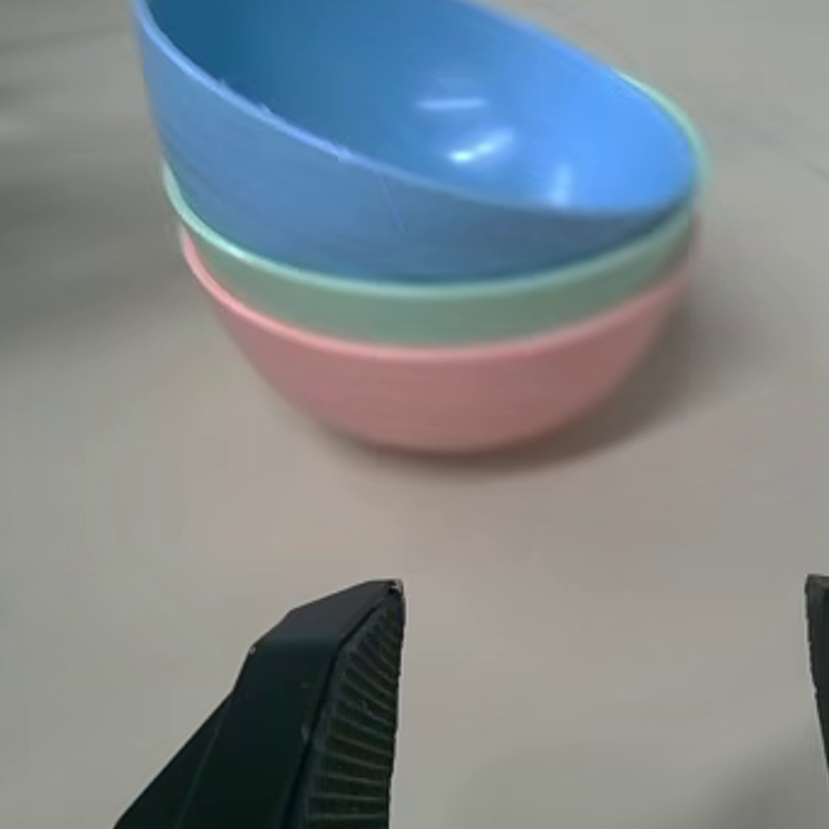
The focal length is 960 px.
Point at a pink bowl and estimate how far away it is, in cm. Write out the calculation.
Location: (475, 397)
Opposite edges: (234, 339), (640, 359)
Apparent size = √((640 − 234)² + (359 − 339)²) = 406 px
Actual size ≈ 9.4 cm
Distance from the camera = focal length × actual size / apparent size = 960 × 9.4 / 406 = 22.2 cm
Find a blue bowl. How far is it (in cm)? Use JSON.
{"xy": [519, 151], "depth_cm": 27.2}
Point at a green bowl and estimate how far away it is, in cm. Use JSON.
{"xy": [528, 305], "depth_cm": 19.3}
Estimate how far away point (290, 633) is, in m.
0.080
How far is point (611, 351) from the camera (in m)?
0.213
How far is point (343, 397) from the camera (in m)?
0.215
